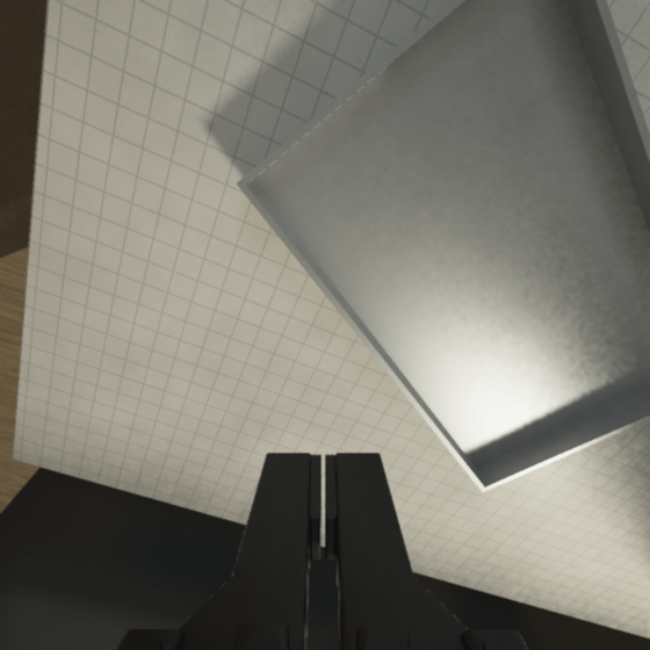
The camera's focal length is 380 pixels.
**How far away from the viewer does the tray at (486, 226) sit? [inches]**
approximately 7.0 inches

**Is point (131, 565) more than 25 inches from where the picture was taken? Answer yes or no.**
no

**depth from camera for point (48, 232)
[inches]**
approximately 7.3 inches

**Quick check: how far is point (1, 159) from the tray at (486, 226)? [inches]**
approximately 18.7 inches

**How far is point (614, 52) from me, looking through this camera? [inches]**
approximately 5.3 inches

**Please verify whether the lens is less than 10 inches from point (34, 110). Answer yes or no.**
no

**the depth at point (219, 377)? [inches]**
approximately 8.8 inches

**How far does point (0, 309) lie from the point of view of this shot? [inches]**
approximately 40.9 inches

